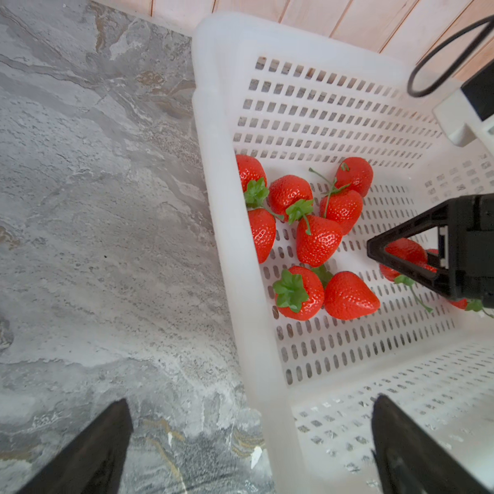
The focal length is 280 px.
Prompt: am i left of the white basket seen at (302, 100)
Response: yep

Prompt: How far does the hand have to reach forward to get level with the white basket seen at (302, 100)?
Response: about 6.9 inches

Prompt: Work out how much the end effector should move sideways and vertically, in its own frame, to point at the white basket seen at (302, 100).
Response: right by 1.6 inches / up by 3.5 inches

